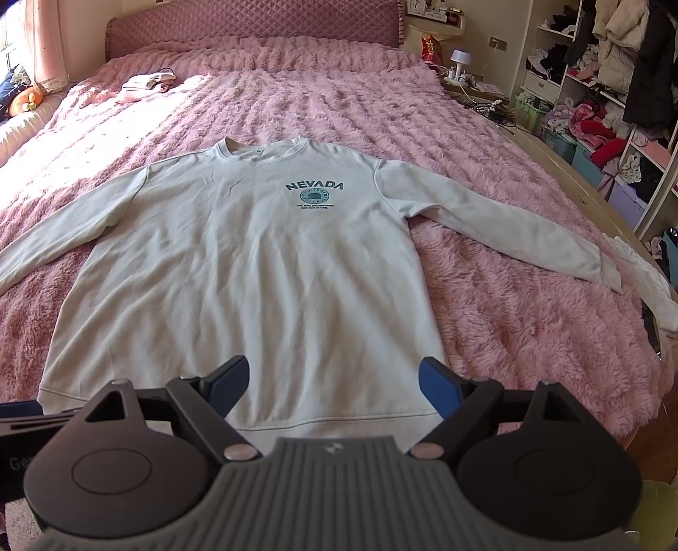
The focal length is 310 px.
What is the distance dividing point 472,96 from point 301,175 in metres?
1.322

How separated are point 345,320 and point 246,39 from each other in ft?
6.449

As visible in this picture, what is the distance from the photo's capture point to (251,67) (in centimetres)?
133.3

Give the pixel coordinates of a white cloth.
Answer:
(644, 280)

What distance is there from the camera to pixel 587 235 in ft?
1.559

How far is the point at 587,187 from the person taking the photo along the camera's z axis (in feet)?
2.848

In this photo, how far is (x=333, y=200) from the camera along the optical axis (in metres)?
0.508

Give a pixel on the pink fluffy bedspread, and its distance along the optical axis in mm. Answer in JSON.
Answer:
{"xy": [509, 322], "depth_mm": 360}

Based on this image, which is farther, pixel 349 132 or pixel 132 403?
pixel 349 132

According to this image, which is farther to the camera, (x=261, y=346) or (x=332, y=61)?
(x=332, y=61)

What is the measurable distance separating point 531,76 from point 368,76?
1849 mm

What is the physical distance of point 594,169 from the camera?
1456 millimetres

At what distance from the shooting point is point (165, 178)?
1.744 ft

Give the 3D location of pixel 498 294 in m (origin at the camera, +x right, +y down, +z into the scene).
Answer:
(0.222, 0.013, 0.391)

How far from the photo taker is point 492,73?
199.9 centimetres

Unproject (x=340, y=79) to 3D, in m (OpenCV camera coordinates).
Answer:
(0.031, -0.969, 1.276)

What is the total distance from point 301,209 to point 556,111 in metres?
2.487

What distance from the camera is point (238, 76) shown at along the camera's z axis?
1242 mm

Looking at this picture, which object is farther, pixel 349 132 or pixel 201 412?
pixel 349 132
